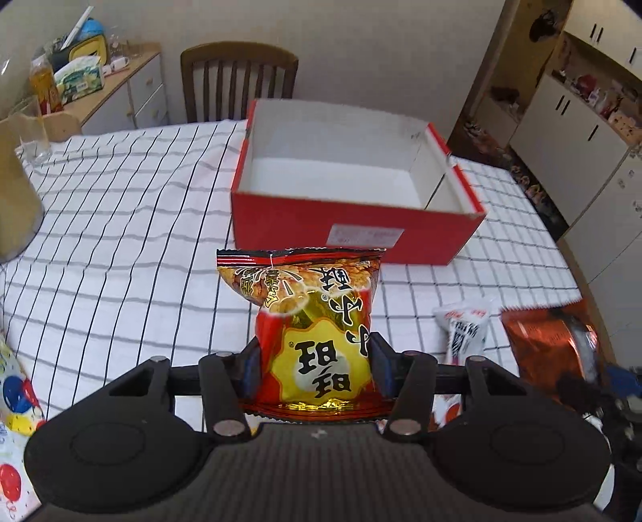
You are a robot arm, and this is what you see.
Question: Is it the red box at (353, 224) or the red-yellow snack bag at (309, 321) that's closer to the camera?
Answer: The red-yellow snack bag.

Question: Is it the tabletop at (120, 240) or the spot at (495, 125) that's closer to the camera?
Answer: The tabletop at (120, 240).

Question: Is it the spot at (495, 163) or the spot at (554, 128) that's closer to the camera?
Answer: The spot at (554, 128).

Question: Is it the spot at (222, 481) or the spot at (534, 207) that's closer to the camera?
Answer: The spot at (222, 481).

